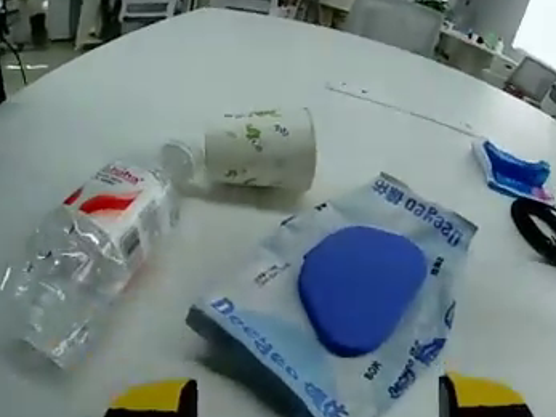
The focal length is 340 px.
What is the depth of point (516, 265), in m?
0.287
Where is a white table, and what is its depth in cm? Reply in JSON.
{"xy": [276, 44], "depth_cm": 63.3}
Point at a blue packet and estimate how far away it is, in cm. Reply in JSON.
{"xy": [508, 167], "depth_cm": 40.9}
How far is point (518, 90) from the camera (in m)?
2.419
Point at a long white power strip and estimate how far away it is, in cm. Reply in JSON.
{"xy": [396, 108], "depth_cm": 49.5}
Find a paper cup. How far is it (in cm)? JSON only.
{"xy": [260, 148], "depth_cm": 23.4}
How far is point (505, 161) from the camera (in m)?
0.405
